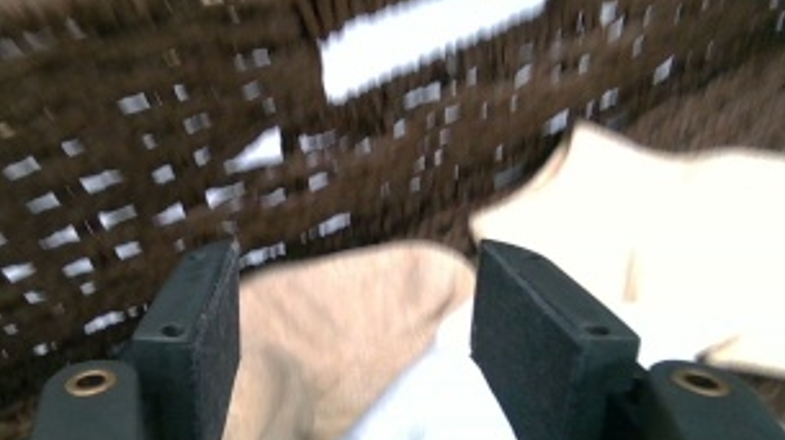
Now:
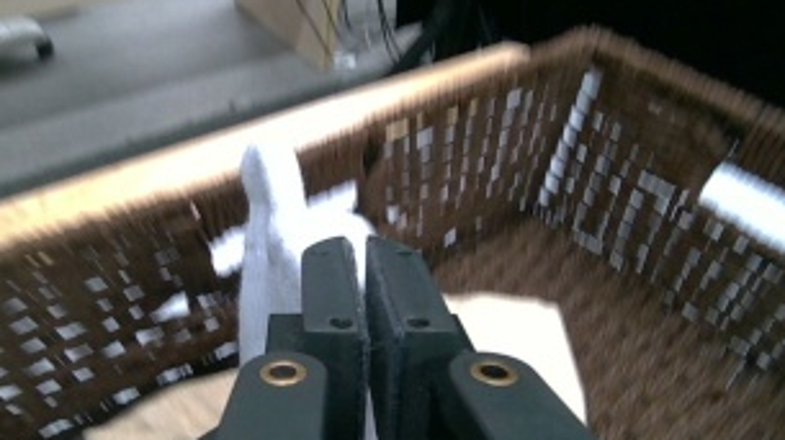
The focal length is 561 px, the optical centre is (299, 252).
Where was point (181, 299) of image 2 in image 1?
[272, 138]
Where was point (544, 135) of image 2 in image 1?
out of view
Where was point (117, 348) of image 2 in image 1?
[175, 213]
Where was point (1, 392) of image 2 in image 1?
[8, 272]
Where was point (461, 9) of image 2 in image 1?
out of view
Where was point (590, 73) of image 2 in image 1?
out of view
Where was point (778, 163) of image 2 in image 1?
out of view
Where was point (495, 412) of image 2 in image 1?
on the gripper
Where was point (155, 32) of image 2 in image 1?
out of view
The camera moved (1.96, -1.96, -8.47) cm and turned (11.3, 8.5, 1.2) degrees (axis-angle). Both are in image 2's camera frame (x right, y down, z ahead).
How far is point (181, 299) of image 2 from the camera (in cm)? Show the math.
Same point in image 1: (272, 138)
Lens distortion: small
Without the rotation = (272, 138) rotated by (-11.3, -8.5, -1.2) degrees = (187, 251)
Disparity in y = 251 - 299 = -48 px
Pixels from centre = 251 - 252 = -1 px
Depth = (focal length × move down - pixels from centre × move ahead) / disparity = (561 × (-1.96) - (-1) × (-8.47)) / (-48) = (-1099.56 - 8.47) / (-48) = -1108.03 / (-48) = 23.1 cm
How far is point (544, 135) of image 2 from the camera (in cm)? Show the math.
Same point in image 1: out of view, so can't triangulate
Depth ≈ 31.4 cm
